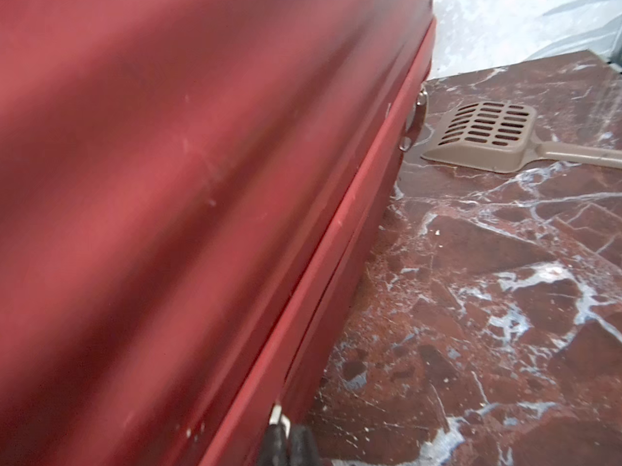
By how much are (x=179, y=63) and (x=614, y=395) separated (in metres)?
0.285

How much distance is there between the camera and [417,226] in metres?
0.325

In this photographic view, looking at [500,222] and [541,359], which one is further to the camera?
[500,222]

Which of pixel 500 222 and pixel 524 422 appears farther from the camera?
pixel 500 222

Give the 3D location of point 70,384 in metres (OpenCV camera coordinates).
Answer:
(-0.041, 0.024, 0.051)

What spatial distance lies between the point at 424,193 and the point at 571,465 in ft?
0.752

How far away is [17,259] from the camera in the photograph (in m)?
0.044

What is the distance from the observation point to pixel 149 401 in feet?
0.208

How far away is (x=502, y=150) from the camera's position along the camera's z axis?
0.345 meters

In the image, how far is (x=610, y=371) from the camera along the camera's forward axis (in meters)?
0.221

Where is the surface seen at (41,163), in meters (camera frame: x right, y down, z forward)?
(-0.039, -0.009, 0.045)

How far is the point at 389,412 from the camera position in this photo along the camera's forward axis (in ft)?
0.724

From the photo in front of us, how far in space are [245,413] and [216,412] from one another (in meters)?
0.011

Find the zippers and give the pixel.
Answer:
(277, 415)

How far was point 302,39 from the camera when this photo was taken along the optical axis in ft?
0.292

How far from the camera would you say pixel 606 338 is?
23.5 cm

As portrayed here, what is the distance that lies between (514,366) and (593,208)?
0.167 meters
